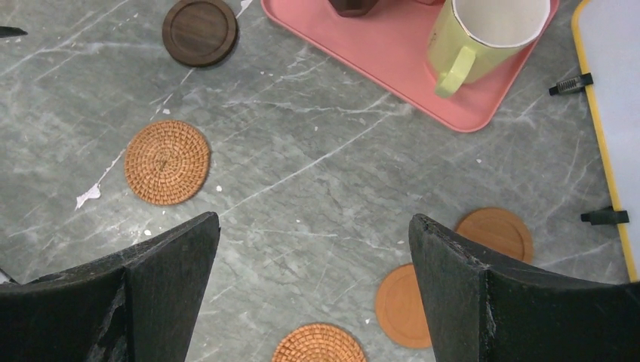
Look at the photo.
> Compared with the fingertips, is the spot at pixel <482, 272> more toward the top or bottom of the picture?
bottom
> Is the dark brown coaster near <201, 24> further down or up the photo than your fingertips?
up
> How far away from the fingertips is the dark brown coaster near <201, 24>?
345 mm
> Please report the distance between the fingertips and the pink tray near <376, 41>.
307 mm
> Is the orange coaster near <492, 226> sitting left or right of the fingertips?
right
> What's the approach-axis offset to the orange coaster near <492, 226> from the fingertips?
113 mm
